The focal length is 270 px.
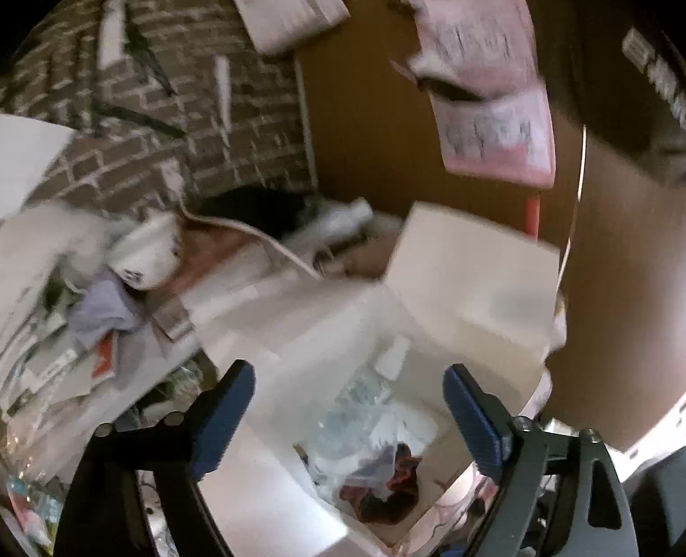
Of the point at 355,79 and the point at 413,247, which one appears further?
the point at 355,79

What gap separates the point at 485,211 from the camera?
0.40 meters

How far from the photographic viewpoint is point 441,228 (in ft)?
0.67

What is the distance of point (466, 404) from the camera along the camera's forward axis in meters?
0.08

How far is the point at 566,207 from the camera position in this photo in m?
0.29

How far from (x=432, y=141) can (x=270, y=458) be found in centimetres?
47.8

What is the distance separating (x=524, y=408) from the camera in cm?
12.1

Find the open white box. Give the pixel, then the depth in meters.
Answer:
(435, 309), 0.202 meters

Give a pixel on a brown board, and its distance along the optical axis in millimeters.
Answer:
[373,135], 494 millimeters

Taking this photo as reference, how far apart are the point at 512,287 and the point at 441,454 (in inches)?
6.78

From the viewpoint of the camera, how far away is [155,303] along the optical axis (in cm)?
26.2

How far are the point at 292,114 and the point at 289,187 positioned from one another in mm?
207

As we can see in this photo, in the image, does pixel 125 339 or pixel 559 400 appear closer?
pixel 125 339

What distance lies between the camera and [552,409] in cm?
42.0

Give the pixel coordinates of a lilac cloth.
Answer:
[106, 309]

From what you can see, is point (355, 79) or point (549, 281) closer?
point (549, 281)

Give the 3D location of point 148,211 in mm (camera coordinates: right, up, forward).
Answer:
(-407, 145, 458)

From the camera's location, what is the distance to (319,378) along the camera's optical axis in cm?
21.4

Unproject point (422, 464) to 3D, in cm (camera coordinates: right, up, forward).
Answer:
(7.7, -17.8, 21.2)

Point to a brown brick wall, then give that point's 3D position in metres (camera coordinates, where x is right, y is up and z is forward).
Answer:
[168, 122], at (-0.368, 0.336, 0.425)

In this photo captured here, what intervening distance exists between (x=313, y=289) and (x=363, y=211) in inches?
9.76
